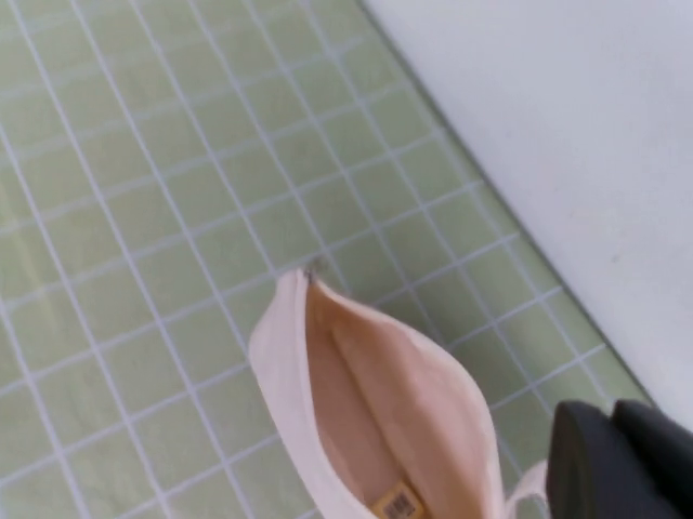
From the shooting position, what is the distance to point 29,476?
0.359 m

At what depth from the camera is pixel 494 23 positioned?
15.62 inches

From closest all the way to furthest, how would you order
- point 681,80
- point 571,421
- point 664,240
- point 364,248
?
point 571,421, point 681,80, point 664,240, point 364,248

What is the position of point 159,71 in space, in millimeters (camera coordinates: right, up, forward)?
(-124, 136, 457)

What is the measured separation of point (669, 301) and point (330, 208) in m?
0.214

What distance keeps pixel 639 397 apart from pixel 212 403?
10.91 inches

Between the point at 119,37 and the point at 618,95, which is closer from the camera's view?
the point at 618,95

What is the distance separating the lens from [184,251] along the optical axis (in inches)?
16.34

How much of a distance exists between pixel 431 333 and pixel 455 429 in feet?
0.261

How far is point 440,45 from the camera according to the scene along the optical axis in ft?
1.484

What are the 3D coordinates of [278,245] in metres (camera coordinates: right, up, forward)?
(-0.038, 0.014, 0.427)

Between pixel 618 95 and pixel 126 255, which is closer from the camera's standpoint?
pixel 618 95

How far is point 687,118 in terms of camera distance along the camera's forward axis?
30.3 centimetres

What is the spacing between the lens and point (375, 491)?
1.192ft

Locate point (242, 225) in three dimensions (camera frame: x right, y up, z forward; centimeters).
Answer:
(-6.3, 2.7, 42.8)

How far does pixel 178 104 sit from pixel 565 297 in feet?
0.980

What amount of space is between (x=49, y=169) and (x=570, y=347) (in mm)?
359

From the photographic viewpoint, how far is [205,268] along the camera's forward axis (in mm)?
414

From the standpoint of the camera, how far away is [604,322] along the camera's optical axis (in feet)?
1.416

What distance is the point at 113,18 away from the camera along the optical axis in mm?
466

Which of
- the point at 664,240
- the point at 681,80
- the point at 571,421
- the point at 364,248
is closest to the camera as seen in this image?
the point at 571,421

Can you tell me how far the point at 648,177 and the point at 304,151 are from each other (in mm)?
219
